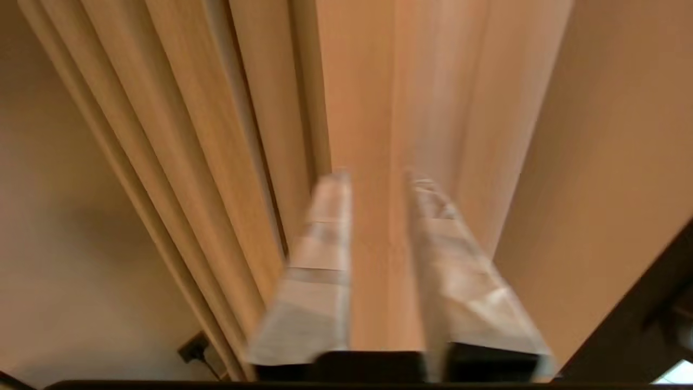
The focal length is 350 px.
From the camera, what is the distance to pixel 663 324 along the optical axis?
16.89 inches

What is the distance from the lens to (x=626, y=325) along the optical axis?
459 mm
